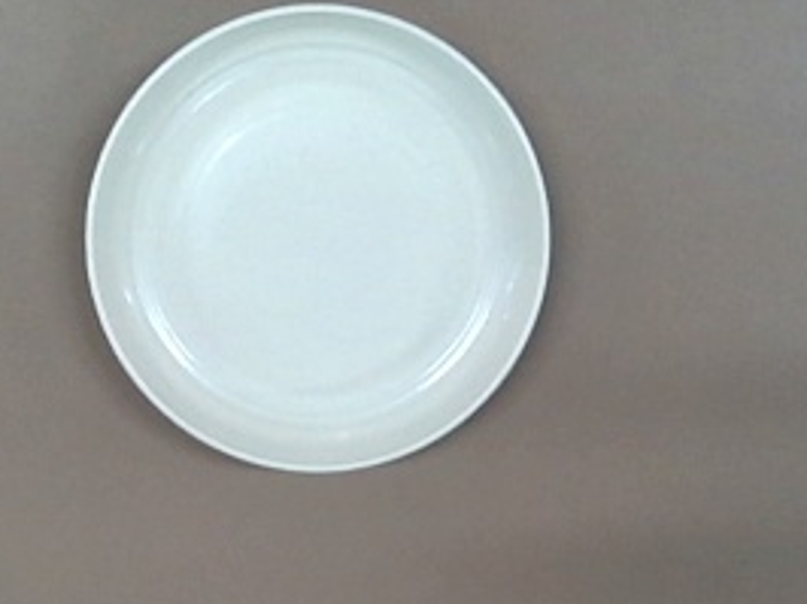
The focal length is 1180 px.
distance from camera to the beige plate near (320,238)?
Depth: 20.5 in.

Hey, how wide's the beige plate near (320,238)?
roughly 7.8 in

